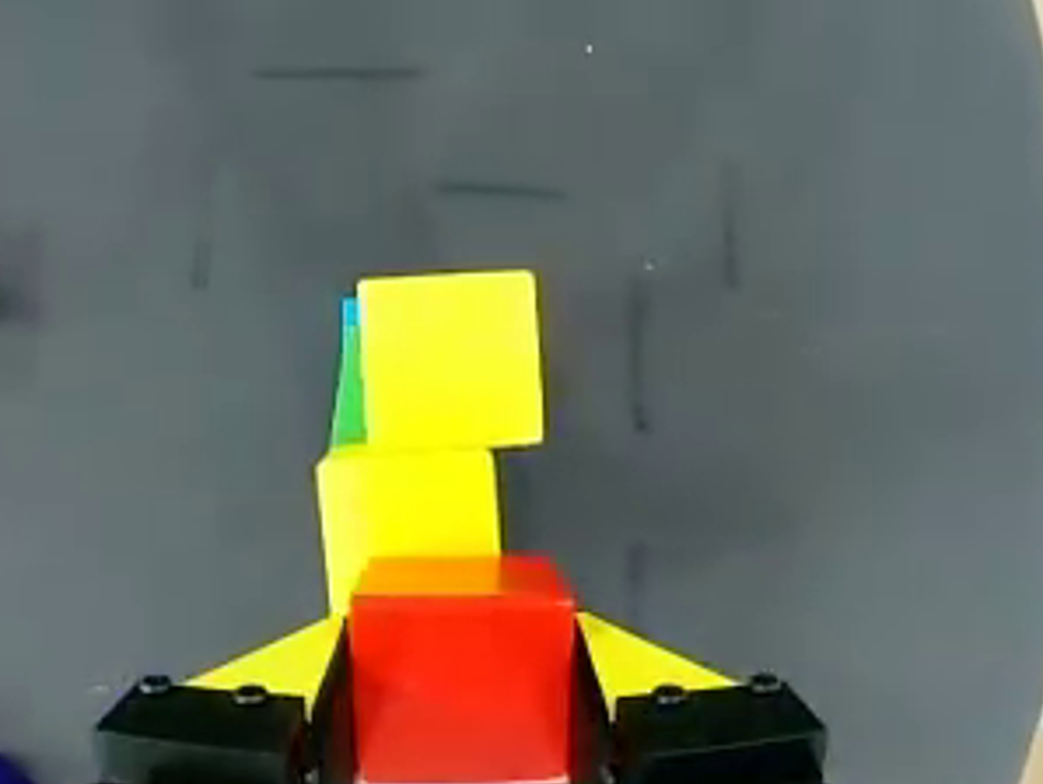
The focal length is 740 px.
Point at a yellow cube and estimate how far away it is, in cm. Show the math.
Location: (453, 348)
Edge pixels: (360, 366), (535, 357)
Apparent span = sqrt((535 - 360)^2 + (366 - 357)^2) = 175 px
Physical span: about 2.9 cm
Distance = focal length * physical span / apparent span = 740 * 2.9 / 175 = 12.3 cm
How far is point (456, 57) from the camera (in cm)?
21.4
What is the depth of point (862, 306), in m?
0.226
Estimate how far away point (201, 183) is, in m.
0.204
